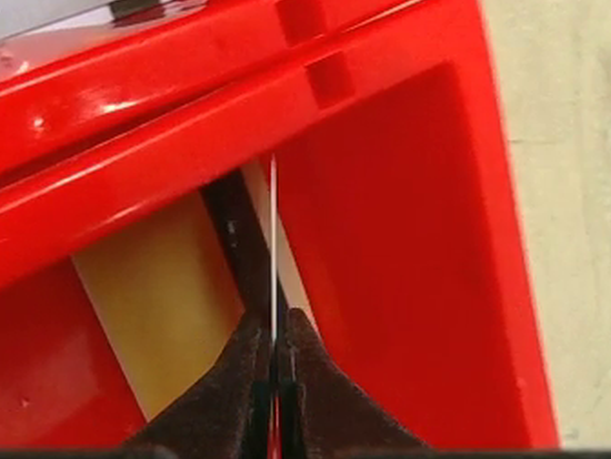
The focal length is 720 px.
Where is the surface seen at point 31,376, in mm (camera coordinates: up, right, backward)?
(-34, -63, -162)

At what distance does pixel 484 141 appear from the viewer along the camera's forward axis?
0.128 metres

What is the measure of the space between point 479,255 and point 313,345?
0.040m

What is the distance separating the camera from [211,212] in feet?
0.575

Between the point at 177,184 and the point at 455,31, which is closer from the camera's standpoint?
the point at 177,184

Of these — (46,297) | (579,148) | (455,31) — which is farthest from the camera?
(579,148)

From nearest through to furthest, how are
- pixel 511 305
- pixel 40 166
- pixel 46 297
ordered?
pixel 40 166
pixel 511 305
pixel 46 297

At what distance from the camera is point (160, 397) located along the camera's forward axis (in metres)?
0.179

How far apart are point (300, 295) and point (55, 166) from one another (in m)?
0.116

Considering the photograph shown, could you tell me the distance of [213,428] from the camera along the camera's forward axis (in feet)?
0.273

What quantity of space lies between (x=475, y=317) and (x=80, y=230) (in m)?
0.088

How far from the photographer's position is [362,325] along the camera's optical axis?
0.185m

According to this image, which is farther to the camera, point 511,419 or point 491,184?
point 511,419

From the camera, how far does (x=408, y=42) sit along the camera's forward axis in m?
0.115

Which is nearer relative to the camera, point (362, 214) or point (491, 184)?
point (491, 184)

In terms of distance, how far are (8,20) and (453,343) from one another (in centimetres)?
11.7

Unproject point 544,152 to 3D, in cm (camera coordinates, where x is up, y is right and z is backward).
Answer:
(2.7, 8.5, -25.8)

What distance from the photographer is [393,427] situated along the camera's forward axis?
0.281ft

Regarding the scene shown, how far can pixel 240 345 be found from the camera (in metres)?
0.117

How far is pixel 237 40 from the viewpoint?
3.95 inches

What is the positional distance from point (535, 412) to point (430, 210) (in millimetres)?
49

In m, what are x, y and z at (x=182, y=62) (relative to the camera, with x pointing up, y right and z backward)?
(0.022, -0.017, -0.096)
